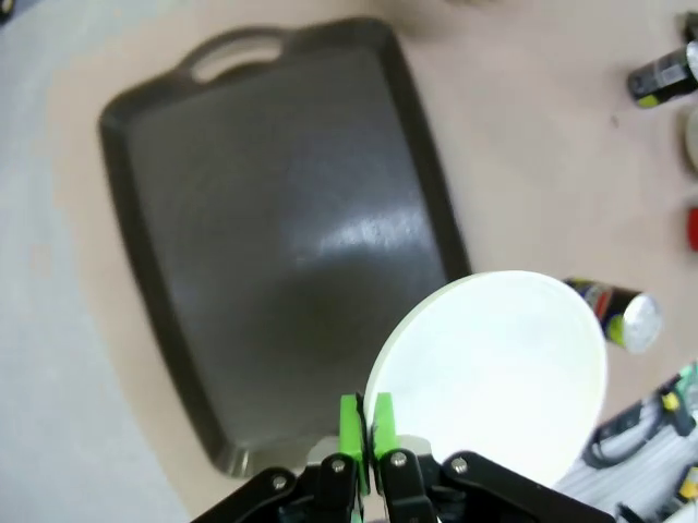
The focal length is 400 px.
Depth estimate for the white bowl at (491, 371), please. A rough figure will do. 15 centimeters
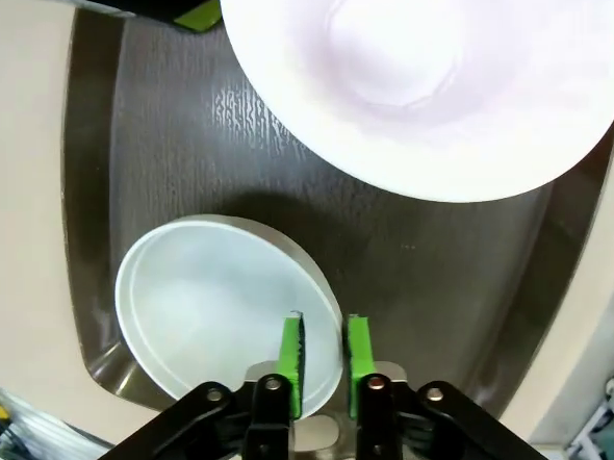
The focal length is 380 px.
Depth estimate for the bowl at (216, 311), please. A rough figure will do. 18 centimeters
